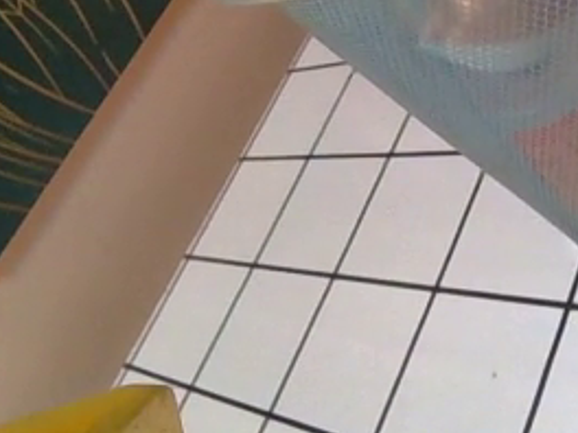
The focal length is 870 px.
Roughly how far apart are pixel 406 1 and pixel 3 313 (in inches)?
23.61

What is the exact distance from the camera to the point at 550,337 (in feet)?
1.48

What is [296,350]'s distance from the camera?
0.60 meters

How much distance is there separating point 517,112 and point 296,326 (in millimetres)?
339

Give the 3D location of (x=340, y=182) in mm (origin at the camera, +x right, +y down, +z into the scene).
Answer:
(40, -26, 669)

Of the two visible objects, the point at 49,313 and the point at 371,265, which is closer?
the point at 371,265

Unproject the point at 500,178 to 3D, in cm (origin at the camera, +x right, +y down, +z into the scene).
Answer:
(9.4, -1.7, 37.8)

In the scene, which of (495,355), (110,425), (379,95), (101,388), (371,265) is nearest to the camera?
(110,425)

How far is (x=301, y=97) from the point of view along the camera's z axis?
0.79m

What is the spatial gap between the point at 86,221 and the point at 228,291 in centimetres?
18.0

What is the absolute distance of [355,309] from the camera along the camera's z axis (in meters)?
0.58

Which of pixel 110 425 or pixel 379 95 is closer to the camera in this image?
pixel 110 425

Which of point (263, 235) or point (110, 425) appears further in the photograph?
point (263, 235)

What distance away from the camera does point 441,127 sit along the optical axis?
13.86 inches

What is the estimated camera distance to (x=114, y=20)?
0.82 meters

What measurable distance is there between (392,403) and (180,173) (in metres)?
0.41

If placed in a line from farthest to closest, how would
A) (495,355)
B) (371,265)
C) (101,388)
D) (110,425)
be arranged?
1. (101,388)
2. (371,265)
3. (495,355)
4. (110,425)

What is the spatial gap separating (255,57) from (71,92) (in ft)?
0.64

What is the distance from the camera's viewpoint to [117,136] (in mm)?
825

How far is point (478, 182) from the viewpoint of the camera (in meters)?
0.56

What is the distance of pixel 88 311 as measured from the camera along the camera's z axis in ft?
2.68

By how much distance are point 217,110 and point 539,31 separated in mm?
639

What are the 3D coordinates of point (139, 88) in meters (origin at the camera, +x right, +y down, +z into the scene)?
(-0.139, -0.122, 0.835)
